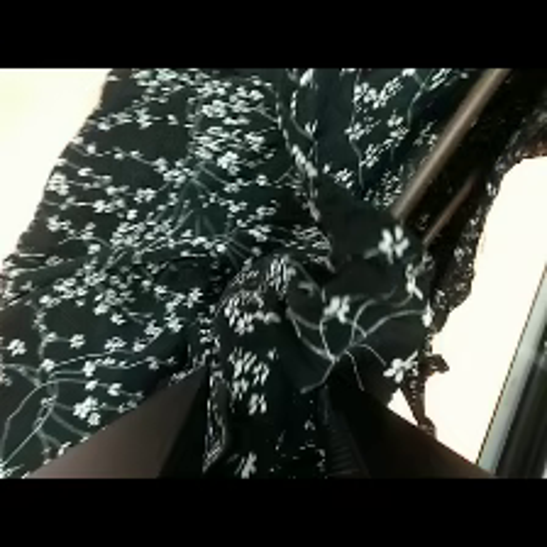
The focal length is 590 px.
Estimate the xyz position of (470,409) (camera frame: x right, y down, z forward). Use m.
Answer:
(0.144, 0.085, 0.394)

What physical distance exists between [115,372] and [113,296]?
0.048 meters

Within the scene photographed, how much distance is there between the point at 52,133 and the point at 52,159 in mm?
25

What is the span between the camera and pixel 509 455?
38.7 centimetres

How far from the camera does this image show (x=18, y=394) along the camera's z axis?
33.0 cm

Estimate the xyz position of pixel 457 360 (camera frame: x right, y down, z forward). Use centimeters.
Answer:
(14.0, 5.3, 40.5)

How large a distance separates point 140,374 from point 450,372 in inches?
8.23

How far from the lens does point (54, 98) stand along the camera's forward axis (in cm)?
45.8

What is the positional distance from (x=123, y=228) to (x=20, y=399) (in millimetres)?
118

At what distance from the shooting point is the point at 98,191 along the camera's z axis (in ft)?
1.217

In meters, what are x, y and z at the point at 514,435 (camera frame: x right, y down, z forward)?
(0.173, 0.102, 0.393)

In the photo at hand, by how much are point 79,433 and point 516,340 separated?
29.9cm

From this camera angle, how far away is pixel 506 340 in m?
0.414

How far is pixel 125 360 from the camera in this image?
13.68 inches

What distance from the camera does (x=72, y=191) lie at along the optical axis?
369 millimetres

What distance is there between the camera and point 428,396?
39.5cm

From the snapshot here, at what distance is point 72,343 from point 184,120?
0.161m

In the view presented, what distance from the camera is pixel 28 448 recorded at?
321 millimetres
